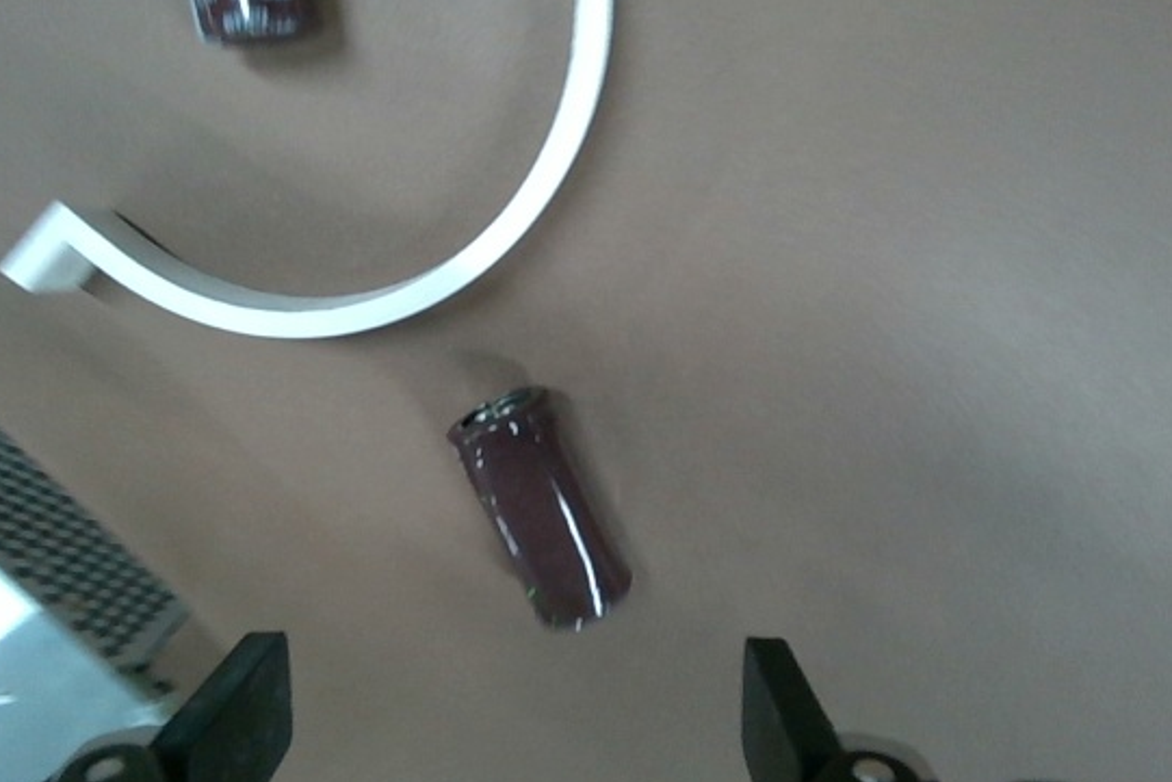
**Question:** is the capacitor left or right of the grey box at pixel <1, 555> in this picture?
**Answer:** right

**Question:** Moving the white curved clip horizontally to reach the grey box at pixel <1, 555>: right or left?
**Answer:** left

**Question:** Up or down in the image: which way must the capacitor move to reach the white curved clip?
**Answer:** up

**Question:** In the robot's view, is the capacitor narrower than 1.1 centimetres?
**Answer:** no

